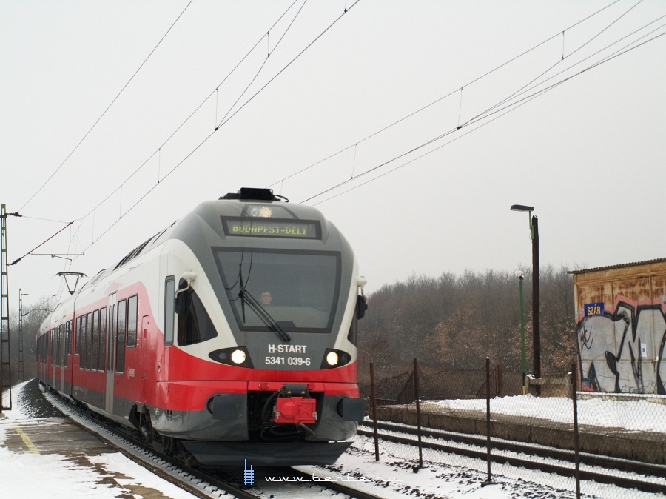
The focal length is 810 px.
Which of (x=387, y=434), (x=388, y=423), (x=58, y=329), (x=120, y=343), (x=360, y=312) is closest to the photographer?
(x=360, y=312)

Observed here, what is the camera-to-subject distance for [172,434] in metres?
10.7

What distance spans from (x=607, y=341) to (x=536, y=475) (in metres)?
13.9

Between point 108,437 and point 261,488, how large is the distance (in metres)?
7.98

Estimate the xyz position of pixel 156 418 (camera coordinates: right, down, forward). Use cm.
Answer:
(-248, 238, 1143)

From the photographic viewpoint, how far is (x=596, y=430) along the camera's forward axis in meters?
15.4

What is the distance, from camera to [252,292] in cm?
1069

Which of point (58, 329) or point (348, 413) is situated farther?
point (58, 329)

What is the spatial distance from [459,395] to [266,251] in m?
23.9

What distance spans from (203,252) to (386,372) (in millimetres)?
54910

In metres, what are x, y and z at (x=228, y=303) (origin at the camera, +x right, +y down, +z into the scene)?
(-1.36, 0.70, 10.52)

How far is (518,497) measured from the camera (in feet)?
33.0

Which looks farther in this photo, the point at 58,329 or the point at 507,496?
the point at 58,329

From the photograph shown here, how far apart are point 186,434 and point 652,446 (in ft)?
23.5

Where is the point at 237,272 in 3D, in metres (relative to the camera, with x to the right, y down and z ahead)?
(-1.27, 0.31, 10.78)

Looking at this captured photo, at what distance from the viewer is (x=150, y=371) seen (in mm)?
11961

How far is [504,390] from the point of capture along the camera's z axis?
31578mm

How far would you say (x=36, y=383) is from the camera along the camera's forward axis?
59.1 m

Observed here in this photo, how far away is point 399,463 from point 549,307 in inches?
2673

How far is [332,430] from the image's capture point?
34.3 feet

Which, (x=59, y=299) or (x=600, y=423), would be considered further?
(x=59, y=299)

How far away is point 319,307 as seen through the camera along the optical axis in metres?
10.9

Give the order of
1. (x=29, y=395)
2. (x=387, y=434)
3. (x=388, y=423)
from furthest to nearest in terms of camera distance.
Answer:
1. (x=29, y=395)
2. (x=388, y=423)
3. (x=387, y=434)
